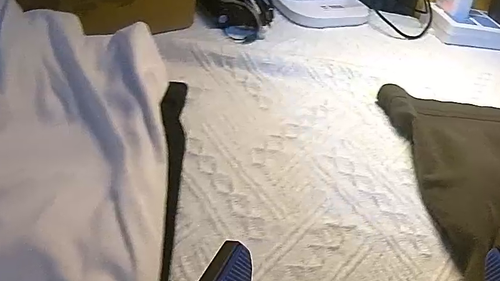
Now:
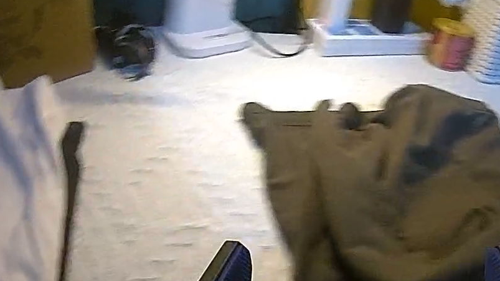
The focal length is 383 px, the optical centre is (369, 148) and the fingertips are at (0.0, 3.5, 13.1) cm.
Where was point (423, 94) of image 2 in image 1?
out of view
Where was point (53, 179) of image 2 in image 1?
[151, 150]
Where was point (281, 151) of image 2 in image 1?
[433, 144]
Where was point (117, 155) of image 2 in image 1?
[232, 128]
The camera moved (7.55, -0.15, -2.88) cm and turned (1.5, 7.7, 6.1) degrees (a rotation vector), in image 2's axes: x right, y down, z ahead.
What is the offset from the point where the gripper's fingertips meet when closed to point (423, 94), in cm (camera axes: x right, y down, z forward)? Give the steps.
Match in image 1: out of view, so can't triangulate
Estimated depth ≈ 34.5 cm
Right of the camera = (x - centre x) · depth / focal length = (423 - 369) · 34.5 / 383 = 4.9 cm
Down from the camera = (y - centre y) · depth / focal length = (94 - 148) · 34.5 / 383 = -4.9 cm
From the fingertips = (right, down, depth) - fingertips = (4.9, -4.9, 34.5) - (0.0, 3.5, 13.1) = (4.9, -8.4, 21.4) cm
Between the fingers? no
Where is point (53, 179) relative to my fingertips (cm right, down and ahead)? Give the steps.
Match in image 1: (151, 150)
Lens distortion: too large to triangulate
Estimated depth ≈ 19.3 cm
Right of the camera ≈ -21.5 cm
Down from the camera ≈ 2.1 cm
From the fingertips = (right, down, depth) - fingertips = (-21.5, 2.1, 19.3) - (0.0, 3.5, 13.1) = (-21.5, -1.4, 6.2) cm
Between the fingers? no
